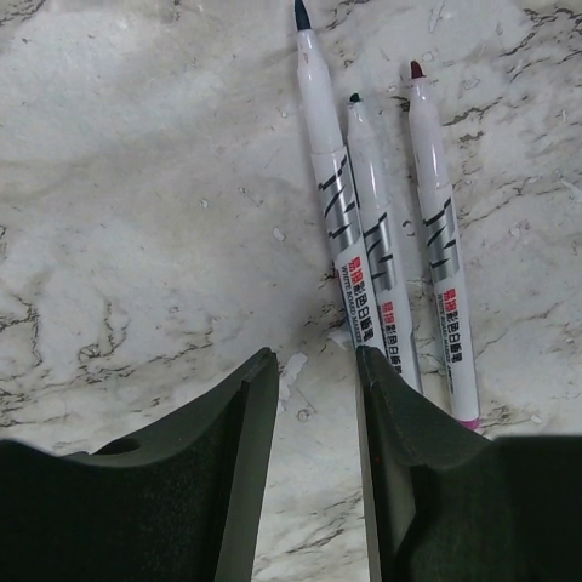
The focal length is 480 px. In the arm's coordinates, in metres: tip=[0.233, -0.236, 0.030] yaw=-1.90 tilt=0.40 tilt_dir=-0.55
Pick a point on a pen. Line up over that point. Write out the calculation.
Pen: at (435, 190)
Going straight down, the gripper lands at: (313, 328)
Offset right in the image ~ 0.035 m
Offset up in the image ~ 0.050 m
Image right, in the arm's axes = (cos(yaw), sin(yaw)) = (cos(-1.90), sin(-1.90)) = (-0.323, -0.946)
Image up, in the arm's axes = (-sin(yaw), cos(yaw)) = (0.946, -0.323)
Move = offset right * image right + offset up * image up = 0.035 * (-0.323, -0.946) + 0.050 * (0.946, -0.323) = (0.036, -0.049) m
Goal = tip + move = (0.233, -0.236) + (0.036, -0.049) = (0.269, -0.285) m
Distance to move = sqrt(0.036**2 + (-0.049)**2) = 0.061 m
Lined up to begin with (within 0.02 m)? 0.061 >= 0.02, so no
